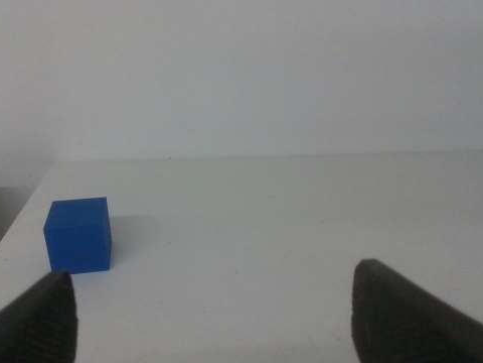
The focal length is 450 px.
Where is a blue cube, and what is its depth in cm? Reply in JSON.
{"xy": [76, 226], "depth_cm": 39.5}
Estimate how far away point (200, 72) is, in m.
0.602
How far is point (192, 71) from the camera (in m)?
0.601
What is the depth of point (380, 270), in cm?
10.7
